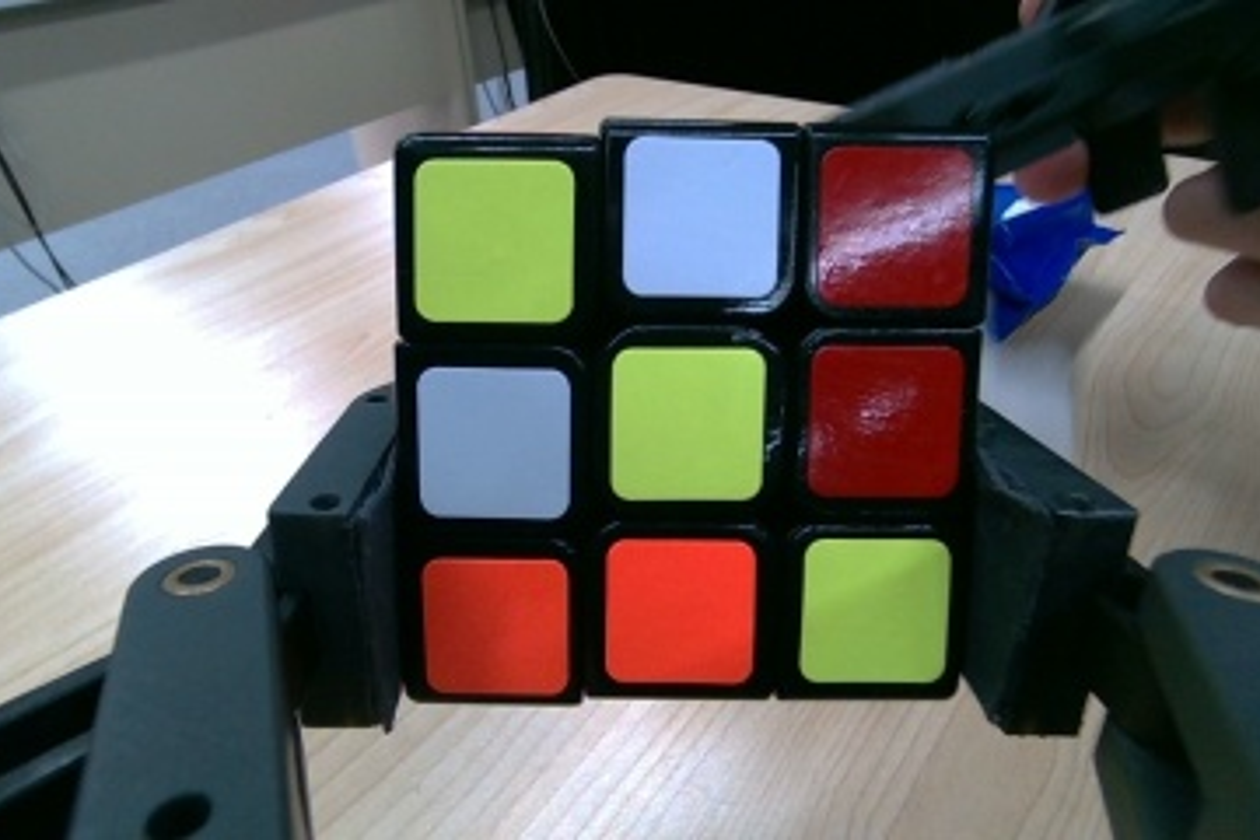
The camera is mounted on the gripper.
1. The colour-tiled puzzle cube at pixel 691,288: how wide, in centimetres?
6.0
